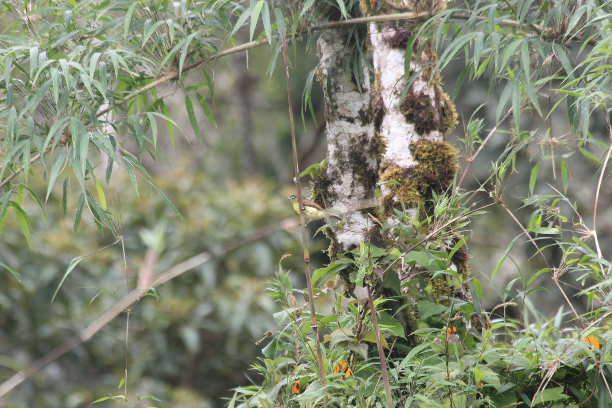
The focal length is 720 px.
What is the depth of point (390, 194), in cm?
157.2
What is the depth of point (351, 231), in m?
1.482
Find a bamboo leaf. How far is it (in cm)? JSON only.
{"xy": [56, 169], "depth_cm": 131.8}
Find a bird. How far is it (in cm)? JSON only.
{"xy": [311, 209], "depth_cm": 141.0}
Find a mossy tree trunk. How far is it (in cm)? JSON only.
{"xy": [346, 140], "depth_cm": 156.2}
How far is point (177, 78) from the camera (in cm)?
148.4
